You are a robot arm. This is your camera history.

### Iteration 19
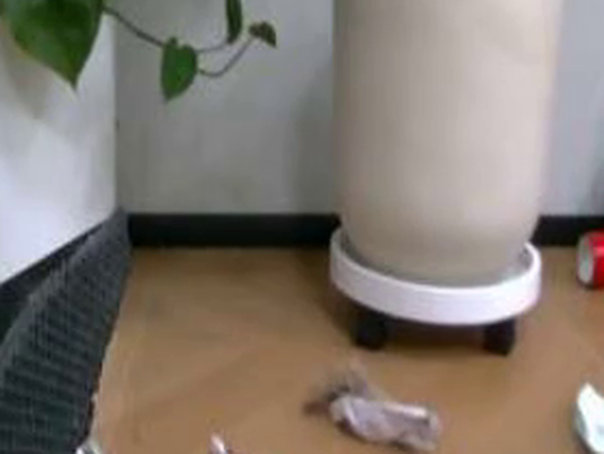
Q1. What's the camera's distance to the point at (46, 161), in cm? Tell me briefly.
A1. It's roughly 112.2 centimeters from the lens.

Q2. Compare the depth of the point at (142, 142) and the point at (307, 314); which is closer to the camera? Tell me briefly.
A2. The point at (307, 314) is closer.


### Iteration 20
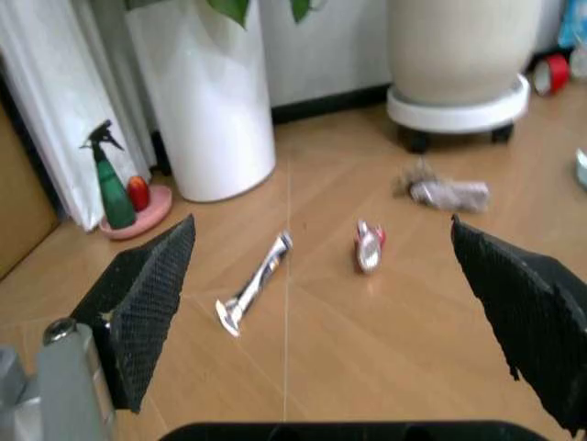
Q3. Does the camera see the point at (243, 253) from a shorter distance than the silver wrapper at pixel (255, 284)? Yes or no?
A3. no

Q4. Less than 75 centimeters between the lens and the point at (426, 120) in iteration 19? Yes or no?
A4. no

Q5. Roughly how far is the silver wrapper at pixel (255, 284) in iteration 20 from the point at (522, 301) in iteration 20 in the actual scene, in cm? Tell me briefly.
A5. About 52.9 centimeters, straight-line.

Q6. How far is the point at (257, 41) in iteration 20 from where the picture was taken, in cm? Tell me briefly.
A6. 85.4 centimeters, roughly.

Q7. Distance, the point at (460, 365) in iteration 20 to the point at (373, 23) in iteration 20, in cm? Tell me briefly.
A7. 110.0 centimeters or so.

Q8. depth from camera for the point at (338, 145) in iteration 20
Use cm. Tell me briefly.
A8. Roughly 106.2 centimeters.

